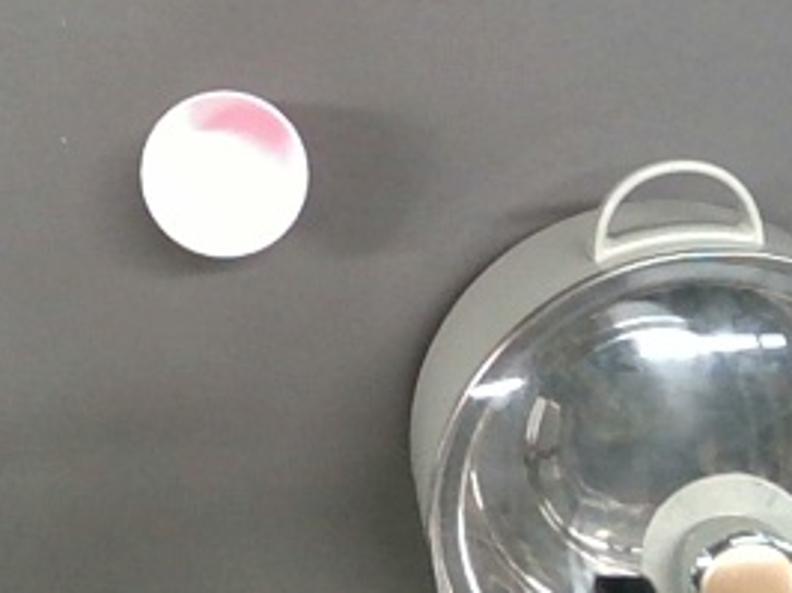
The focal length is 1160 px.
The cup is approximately 3.3 inches in width.
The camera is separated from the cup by 23.0 inches.
